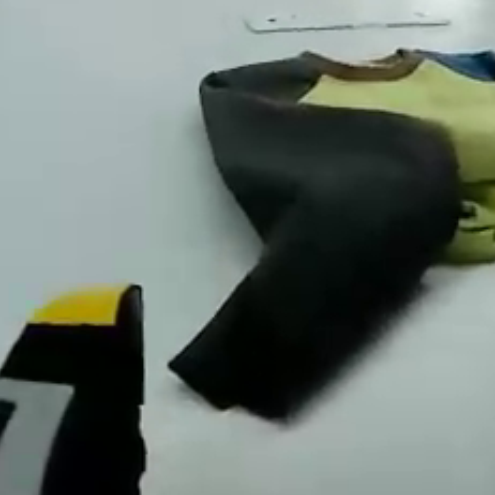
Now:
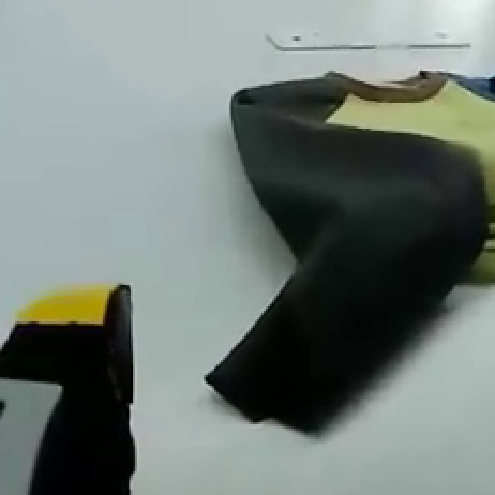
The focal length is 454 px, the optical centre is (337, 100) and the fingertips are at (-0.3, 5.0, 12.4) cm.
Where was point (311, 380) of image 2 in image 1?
[280, 366]
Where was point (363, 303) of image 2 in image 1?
[331, 285]
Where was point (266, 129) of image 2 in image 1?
[235, 111]
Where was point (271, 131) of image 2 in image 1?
[240, 113]
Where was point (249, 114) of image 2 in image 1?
[218, 97]
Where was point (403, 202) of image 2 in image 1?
[374, 181]
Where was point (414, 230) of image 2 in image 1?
[386, 209]
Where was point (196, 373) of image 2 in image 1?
[163, 361]
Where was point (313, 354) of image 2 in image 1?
[281, 339]
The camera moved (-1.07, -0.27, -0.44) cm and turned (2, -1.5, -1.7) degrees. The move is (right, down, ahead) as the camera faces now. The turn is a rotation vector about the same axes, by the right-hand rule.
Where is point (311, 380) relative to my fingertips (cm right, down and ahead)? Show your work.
Match in image 1: (280, 366)
Lens distortion: too large to triangulate
Depth by eye ≈ 15.3 cm
Right of the camera ≈ -1.0 cm
Down from the camera ≈ 11.0 cm
Offset = (right, down, depth) − fingertips = (-1.0, 11.0, 15.3) − (-0.3, 5.0, 12.4) = (-0.7, 6.0, 2.9) cm
Is that point where the fingertips would close? no
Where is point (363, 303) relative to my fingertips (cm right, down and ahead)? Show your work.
Match in image 1: (331, 285)
Lens distortion: too large to triangulate
Depth by eye ≈ 17.2 cm
Right of the camera ≈ 1.0 cm
Down from the camera ≈ 8.3 cm
Offset = (right, down, depth) − fingertips = (1.0, 8.3, 17.2) − (-0.3, 5.0, 12.4) = (1.3, 3.3, 4.8) cm
Is that point where the fingertips would close? no
